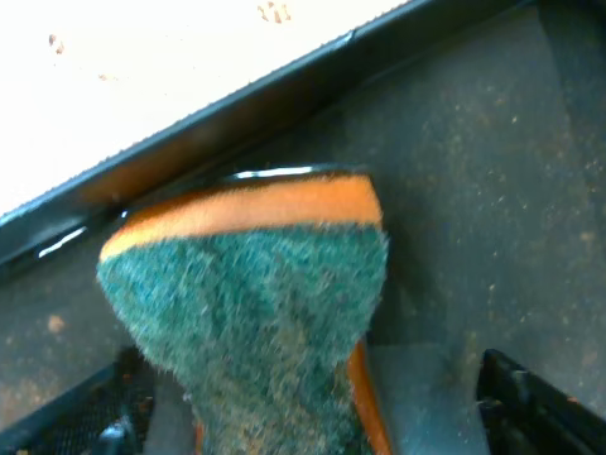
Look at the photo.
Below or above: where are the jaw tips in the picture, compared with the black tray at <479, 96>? below
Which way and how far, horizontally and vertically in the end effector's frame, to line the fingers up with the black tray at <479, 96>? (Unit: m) 0.041m to the right and 0.057m up
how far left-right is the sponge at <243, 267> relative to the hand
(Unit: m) 0.012m to the left
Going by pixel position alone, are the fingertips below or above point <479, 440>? above
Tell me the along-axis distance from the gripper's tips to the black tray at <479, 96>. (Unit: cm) 3.4cm
